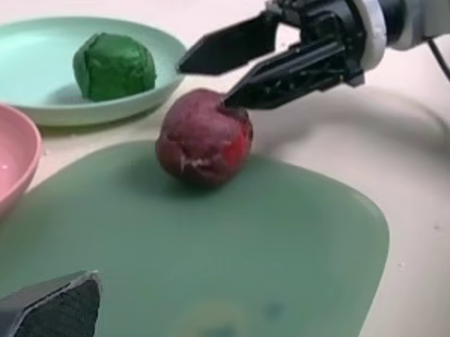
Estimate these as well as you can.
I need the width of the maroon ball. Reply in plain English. 52 millimeters wide.
